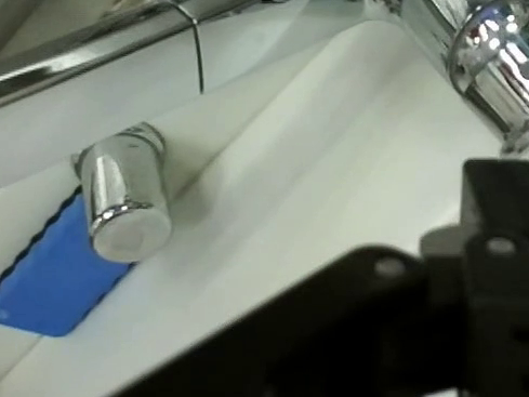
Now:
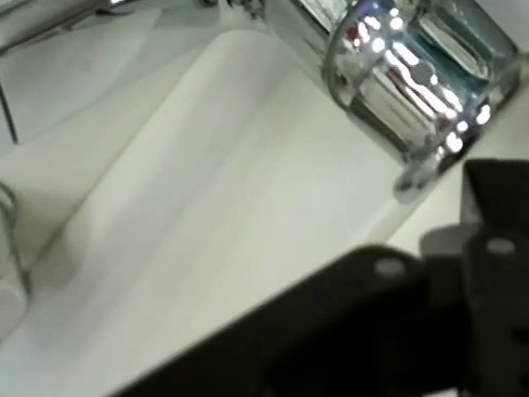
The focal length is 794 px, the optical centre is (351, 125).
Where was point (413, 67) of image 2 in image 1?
[522, 64]
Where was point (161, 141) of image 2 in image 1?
[292, 109]
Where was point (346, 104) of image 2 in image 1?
[462, 89]
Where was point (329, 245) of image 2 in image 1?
[430, 209]
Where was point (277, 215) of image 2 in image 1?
[387, 181]
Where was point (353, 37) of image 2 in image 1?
[474, 35]
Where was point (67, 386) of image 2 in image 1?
[193, 306]
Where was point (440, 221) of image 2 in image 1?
hidden
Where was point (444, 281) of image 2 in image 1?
on the gripper
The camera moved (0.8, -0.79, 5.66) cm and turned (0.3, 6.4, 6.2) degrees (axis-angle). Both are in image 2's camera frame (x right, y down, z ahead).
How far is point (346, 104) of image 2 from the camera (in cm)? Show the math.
In image 1: (462, 89)
Lens distortion: small
Corrected for the turn = (462, 89) rotated by (-0.3, -6.4, -6.2) degrees = (368, 87)
Parallax in x = 368 - 346 = 22 px
Pixels from centre = 368 - 351 = 17 px
Depth = (focal length · move right - pixels from centre · move ahead) / parallax = (794 · 0.8 - 17 · 5.66) / 22 = (635.2 - 96.22) / 22 = 538.98 / 22 = 24.5 cm
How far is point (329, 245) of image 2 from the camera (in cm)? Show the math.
In image 1: (430, 209)
Lens distortion: small
Corrected for the turn = (430, 209) rotated by (-0.3, -6.4, -6.2) degrees = (350, 209)
Parallax in y = 209 - 245 = -36 px
Pixels from centre = 209 - 125 = 84 px
Depth = (focal length · move down - pixels from centre · move ahead) / parallax = (794 · (-0.79) - 84 · 5.66) / (-36) = (-627.26 - 475.44) / (-36) = -1102.7 / (-36) = 30.6 cm
